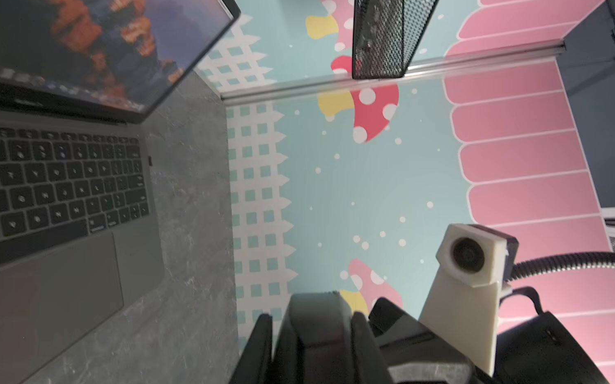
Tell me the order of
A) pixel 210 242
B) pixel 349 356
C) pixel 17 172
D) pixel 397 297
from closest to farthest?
pixel 349 356
pixel 17 172
pixel 210 242
pixel 397 297

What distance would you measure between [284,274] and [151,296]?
397mm

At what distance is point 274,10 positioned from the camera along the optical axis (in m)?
0.516

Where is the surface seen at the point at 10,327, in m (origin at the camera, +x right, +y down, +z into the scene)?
(-0.235, 0.100, 0.225)

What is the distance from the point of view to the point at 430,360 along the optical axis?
0.551ft

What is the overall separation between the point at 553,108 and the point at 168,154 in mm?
953

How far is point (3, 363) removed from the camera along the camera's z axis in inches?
8.64

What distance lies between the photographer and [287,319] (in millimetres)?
85

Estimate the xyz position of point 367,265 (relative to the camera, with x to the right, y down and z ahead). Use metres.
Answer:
(0.159, 0.178, 0.736)

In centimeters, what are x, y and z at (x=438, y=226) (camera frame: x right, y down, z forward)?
(34.3, 8.3, 72.8)

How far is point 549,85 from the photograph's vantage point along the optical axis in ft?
2.428

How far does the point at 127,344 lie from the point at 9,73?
29.4 cm

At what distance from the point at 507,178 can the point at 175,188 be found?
79.6cm

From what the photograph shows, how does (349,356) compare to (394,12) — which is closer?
(349,356)

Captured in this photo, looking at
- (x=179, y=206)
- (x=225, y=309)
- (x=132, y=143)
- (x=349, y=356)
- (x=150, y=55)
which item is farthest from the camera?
(x=225, y=309)

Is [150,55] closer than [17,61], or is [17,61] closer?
[17,61]

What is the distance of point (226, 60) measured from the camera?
65.0cm

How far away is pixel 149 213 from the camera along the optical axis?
401 mm

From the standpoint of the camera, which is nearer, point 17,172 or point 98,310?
point 17,172

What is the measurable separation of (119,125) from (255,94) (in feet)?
1.590

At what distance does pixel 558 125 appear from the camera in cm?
72.5

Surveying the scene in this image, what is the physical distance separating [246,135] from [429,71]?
552 mm

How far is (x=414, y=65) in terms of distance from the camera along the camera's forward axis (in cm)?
75.7
